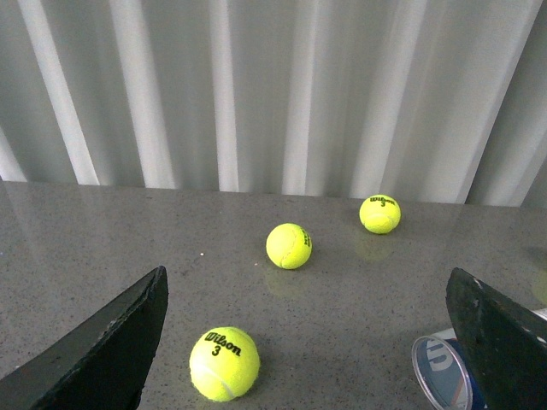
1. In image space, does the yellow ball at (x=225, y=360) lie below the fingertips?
Yes.
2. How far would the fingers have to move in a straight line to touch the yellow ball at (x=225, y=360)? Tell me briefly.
Distance from the claw tips to the yellow ball at (x=225, y=360) is estimated at 249 mm.
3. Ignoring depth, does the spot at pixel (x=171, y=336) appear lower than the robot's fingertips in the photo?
Yes.
